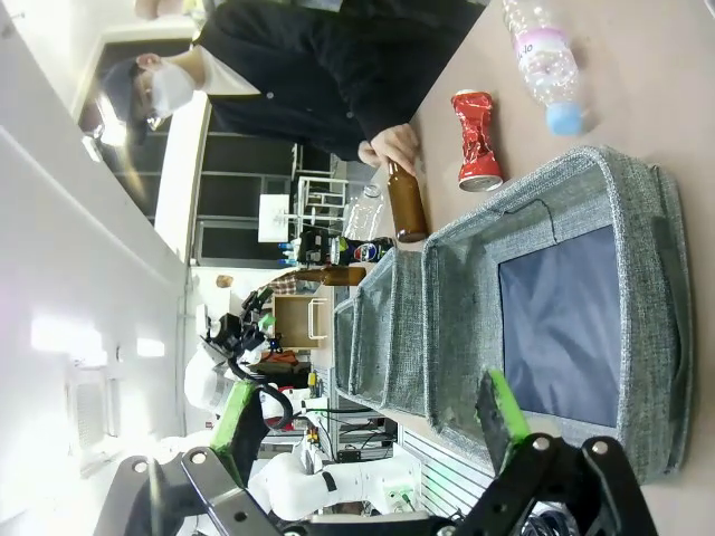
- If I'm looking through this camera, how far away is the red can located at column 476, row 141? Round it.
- 17 inches
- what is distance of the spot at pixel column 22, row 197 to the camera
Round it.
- 70 inches
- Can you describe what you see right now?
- The view is turned sideways and shows grey fabric bins on a table with bottles and a crushed can beside them, a person in a cap and face mask, and white robot arms in the background.
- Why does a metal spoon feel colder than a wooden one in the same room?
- Metal conducts heat away from your hand faster than wood does.
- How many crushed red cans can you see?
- Just one.
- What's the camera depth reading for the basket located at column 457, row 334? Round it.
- 18 inches
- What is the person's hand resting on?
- The person's hand is on a brown bottle.
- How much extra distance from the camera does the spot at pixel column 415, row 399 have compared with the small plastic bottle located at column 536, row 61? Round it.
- 7 inches
